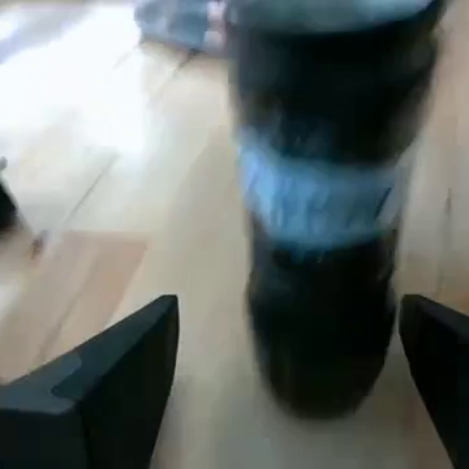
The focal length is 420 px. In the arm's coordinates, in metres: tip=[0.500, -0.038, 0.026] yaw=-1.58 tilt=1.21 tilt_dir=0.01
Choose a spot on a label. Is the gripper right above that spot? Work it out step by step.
Label: at (325, 206)
Where the gripper would land: (290, 350)
Gap right in the image ≈ 0.004 m
Gap up in the image ≈ -0.012 m, ignoring height (the point only appears above the landing spot because of the viewpoint)
Image right, in the arm's axes = (cos(yaw), sin(yaw)) = (cos(-1.58), sin(-1.58)) = (-0.009, -1.000)
Image up, in the arm's axes = (-sin(yaw), cos(yaw)) = (1.000, -0.009)
Move = gap right × image right + gap up × image up = 0.004 × (-0.009, -1.000) + (-0.012) × (1.000, -0.009) = (-0.012, -0.004) m
New position = tip + move = (0.500, -0.038) + (-0.012, -0.004) = (0.488, -0.042) m
Length of the move = √((-0.012)² + (-0.004)²) = 0.013 m
Lined up (within 0.02 m)? 0.013 < 0.02, so yes
